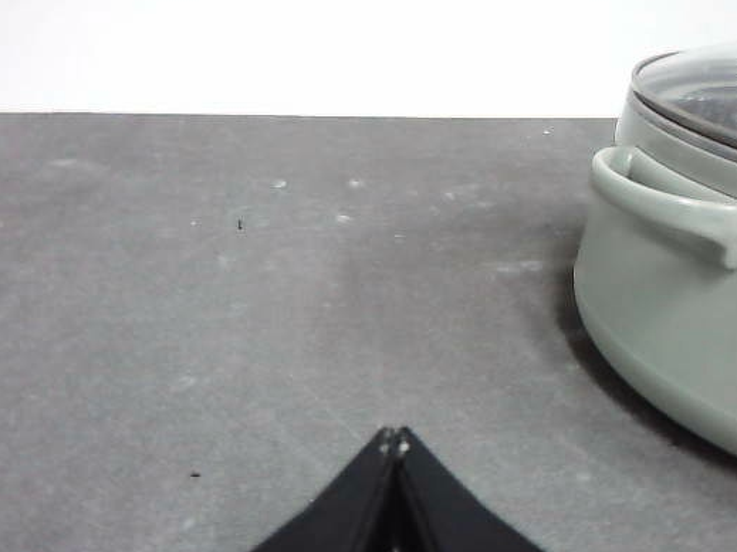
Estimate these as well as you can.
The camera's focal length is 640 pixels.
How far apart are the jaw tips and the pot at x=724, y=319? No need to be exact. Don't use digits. One hundred seventy-seven millimetres
